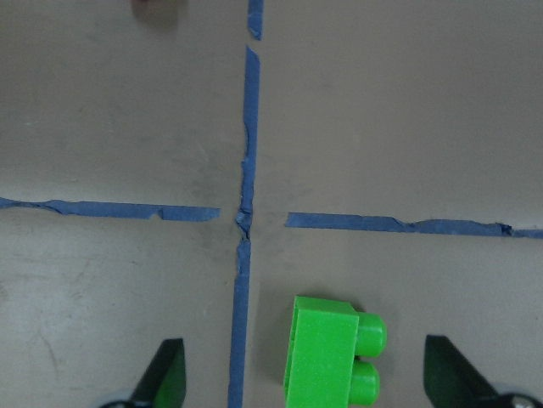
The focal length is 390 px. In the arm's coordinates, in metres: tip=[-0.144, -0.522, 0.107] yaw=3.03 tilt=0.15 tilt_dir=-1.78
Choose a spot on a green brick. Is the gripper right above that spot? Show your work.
Green brick: at (331, 333)
Spot straight below the gripper: (289, 295)
Error right in the image ≈ 0.023 m
Error up in the image ≈ -0.017 m
Image right, in the arm's axes = (cos(yaw), sin(yaw)) = (cos(3.03), sin(3.03)) = (-0.994, 0.111)
Image up, in the arm's axes = (-sin(yaw), cos(yaw)) = (-0.111, -0.994)
Move = error right × image right + error up × image up = 0.023 × (-0.994, 0.111) + (-0.017) × (-0.111, -0.994) = (-0.021, 0.019) m
Goal = tip + move = (-0.144, -0.522) + (-0.021, 0.019) = (-0.165, -0.503) m
Length of the move = √((-0.021)² + 0.019²) = 0.028 m
Lined up (within 0.02 m)? 0.028 ≥ 0.02, so no
